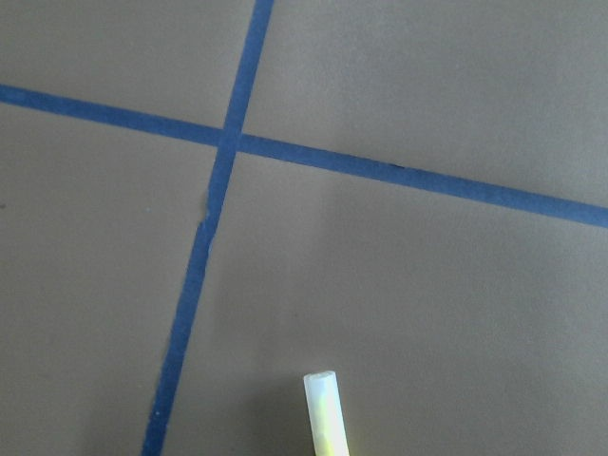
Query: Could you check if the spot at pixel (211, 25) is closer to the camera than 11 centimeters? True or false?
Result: false
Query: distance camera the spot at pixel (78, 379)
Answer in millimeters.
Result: 222 millimeters
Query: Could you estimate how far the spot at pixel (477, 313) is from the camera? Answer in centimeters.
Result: 22.1 centimeters
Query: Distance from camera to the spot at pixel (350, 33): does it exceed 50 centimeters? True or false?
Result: false
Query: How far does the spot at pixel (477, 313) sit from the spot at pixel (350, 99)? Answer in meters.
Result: 0.129 meters
